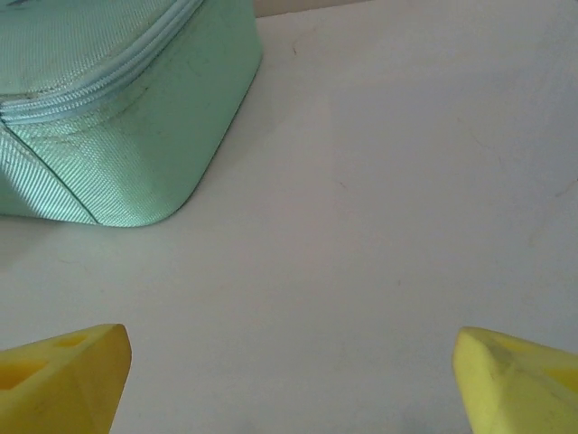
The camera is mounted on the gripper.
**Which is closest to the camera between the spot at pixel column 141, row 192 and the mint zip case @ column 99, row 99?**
The mint zip case @ column 99, row 99

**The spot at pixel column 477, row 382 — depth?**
Roughly 8.4 cm

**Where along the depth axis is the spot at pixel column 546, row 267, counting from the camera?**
Roughly 16.4 cm

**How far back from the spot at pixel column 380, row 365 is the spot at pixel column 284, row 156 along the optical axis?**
Roughly 8.6 cm

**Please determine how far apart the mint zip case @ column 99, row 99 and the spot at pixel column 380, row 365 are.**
Roughly 16.4 cm

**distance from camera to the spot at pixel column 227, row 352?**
Roughly 16.0 cm

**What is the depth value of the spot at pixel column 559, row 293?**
Roughly 15.6 cm

